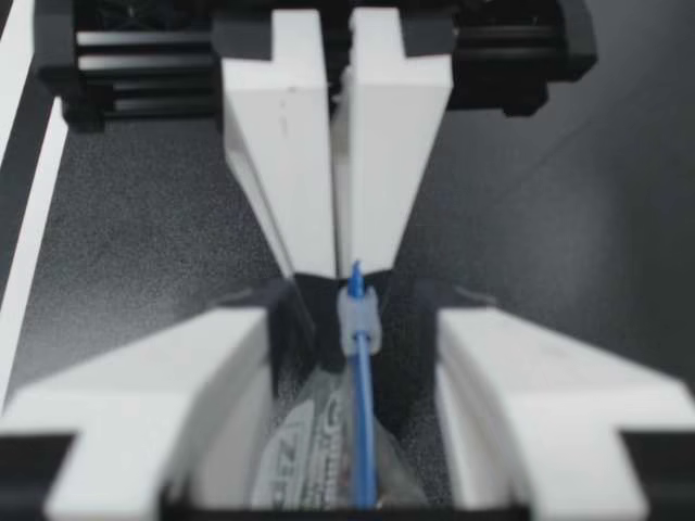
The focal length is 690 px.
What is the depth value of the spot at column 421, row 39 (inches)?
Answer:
6.0 in from the camera.
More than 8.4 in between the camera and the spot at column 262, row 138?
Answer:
no
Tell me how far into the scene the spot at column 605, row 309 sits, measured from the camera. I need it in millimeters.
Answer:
The spot at column 605, row 309 sits about 324 mm away.
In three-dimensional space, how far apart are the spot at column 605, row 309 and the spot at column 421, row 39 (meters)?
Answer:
Just about 0.212 m.
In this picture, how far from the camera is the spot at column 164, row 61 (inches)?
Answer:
Its depth is about 6.3 in.
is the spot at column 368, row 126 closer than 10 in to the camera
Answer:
yes
